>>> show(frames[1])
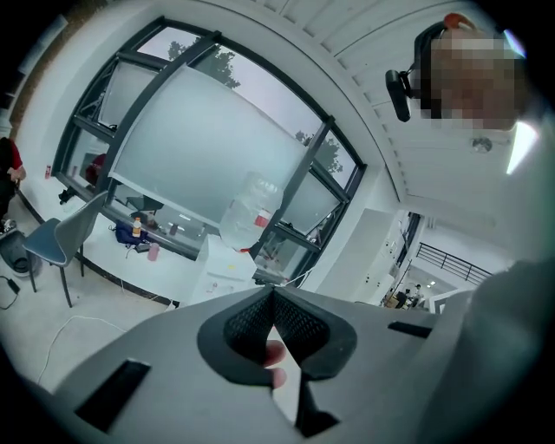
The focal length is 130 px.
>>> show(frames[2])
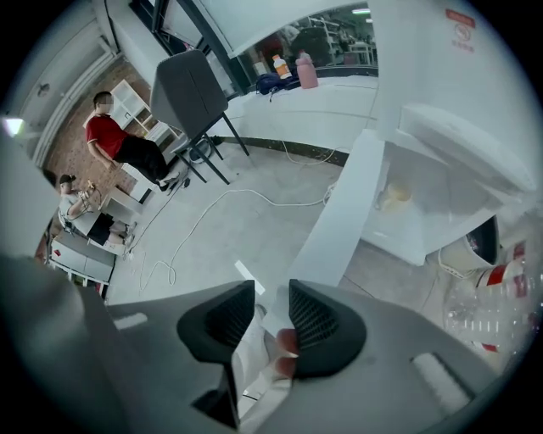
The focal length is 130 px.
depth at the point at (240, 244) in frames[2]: 63.1 cm
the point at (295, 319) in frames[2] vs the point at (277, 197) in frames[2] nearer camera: The point at (295, 319) in frames[2]
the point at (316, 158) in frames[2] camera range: 69.1 cm
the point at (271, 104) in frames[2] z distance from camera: 56.0 cm
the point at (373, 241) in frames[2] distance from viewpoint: 36.4 cm
